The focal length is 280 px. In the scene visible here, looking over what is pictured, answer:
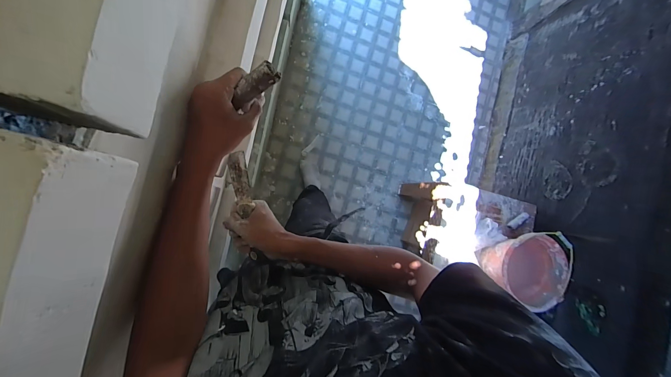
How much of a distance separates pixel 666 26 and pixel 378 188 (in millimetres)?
1195

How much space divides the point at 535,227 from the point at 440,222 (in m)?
0.432

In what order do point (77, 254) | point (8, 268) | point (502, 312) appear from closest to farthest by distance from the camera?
point (8, 268) < point (77, 254) < point (502, 312)

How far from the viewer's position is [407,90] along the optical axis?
1.632 meters

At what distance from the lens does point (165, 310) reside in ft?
1.052

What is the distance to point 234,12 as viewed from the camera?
41.2 centimetres

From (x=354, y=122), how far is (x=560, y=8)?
1.128 meters

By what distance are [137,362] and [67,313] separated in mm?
184

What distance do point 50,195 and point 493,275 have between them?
1.230 metres

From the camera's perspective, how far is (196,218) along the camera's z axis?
1.163 feet

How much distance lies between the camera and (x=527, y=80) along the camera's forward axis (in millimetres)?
1498

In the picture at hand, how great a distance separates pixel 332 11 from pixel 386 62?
40.3 centimetres

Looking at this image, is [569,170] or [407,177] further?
[407,177]

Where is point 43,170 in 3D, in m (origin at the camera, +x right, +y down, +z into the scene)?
(-0.129, -0.008, 0.126)

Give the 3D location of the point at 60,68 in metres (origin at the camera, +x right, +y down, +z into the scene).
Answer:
(-0.125, -0.055, 0.130)

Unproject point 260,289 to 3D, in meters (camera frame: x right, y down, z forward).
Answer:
(-0.116, 0.155, 0.437)

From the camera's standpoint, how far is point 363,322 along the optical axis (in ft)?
1.011

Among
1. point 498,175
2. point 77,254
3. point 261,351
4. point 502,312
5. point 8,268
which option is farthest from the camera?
point 498,175

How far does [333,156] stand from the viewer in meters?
1.525

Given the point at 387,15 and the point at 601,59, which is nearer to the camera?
the point at 601,59

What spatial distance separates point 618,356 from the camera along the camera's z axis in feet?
2.759

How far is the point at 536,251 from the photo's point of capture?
1.057 meters

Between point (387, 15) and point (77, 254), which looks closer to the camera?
point (77, 254)
